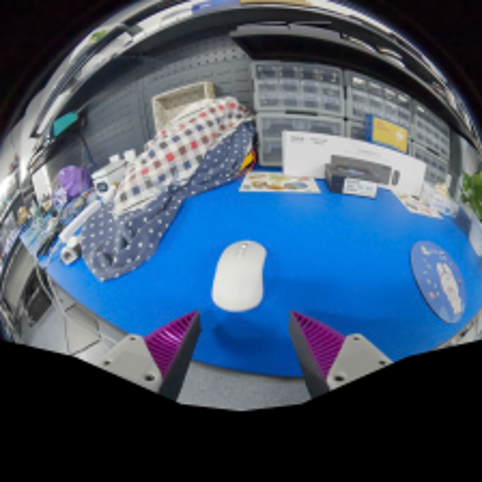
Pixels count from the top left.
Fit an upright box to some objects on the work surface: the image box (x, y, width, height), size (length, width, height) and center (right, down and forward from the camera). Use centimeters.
- white computer mouse: [211, 241, 56, 71], [10.0, 6.2, 3.1], [0.1, 4.4, 24.1] cm

